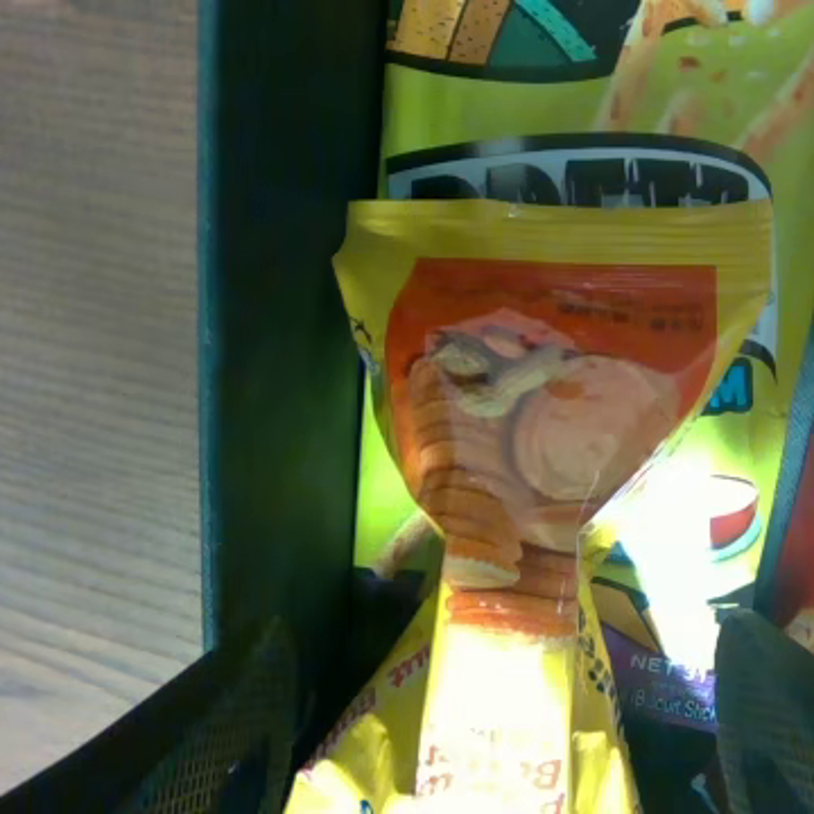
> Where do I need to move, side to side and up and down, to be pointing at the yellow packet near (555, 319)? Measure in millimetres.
right: 8mm, up: 39mm
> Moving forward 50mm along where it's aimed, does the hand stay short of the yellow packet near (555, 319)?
nope
